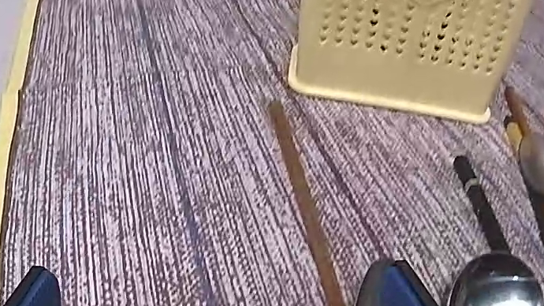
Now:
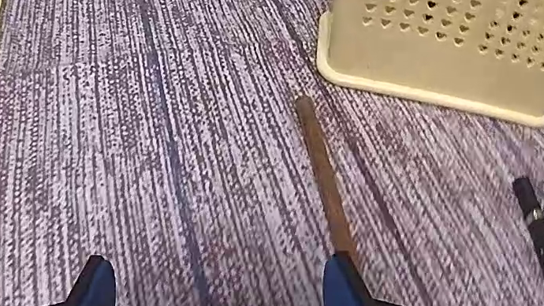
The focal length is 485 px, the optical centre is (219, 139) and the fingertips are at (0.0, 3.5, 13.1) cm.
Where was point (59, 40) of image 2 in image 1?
[81, 64]
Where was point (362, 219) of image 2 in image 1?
[320, 185]
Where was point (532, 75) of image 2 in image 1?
[466, 76]
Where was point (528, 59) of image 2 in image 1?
[460, 63]
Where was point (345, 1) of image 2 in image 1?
[305, 26]
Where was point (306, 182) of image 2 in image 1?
[276, 160]
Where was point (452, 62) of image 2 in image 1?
[395, 70]
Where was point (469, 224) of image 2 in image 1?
[412, 190]
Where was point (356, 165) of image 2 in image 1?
[317, 149]
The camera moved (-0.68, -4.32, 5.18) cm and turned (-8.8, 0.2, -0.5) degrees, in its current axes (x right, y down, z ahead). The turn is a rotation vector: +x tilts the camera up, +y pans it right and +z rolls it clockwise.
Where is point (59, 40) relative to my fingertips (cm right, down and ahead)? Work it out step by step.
Same point in image 1: (81, 64)
Lens distortion: small
With the camera's turn undone = (81, 64) rotated by (8.8, -0.2, 0.5) degrees = (75, -16)
Shift in y = -16 - 40 = -56 px
Pixels from centre = -16 - 139 = -155 px
Depth = (focal length * move down - pixels from centre * move ahead) / shift = (485 * (-4.32) - (-155) * 5.18) / (-56) = (-2095.2 - (-802.9)) / (-56) = -1292.3 / (-56) = 23.1 cm
Right of the camera ≈ -8.1 cm
Down from the camera ≈ -5.0 cm
Offset = (right, down, depth) - fingertips = (-8.1, -5.0, 23.1) - (0.0, 3.5, 13.1) = (-8.1, -8.5, 10.0) cm
Between the fingers? no
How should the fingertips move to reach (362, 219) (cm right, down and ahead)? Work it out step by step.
Same point in image 1: (320, 185)
Lens distortion: small
With the camera's turn undone = (320, 185) rotated by (8.8, -0.2, 0.5) degrees = (318, 111)
Shift in y = 111 - 219 = -108 px
Pixels from centre = 111 - 139 = -28 px
Depth = (focal length * move down - pixels from centre * move ahead) / shift = (485 * (-4.32) - (-28) * 5.18) / (-108) = (-2095.2 - (-145.04)) / (-108) = -1950.16 / (-108) = 18.1 cm
Right of the camera ≈ 5.5 cm
Down from the camera ≈ 3.1 cm
Offset = (right, down, depth) - fingertips = (5.5, 3.1, 18.1) - (0.0, 3.5, 13.1) = (5.5, -0.4, 5.0) cm
Between the fingers? no
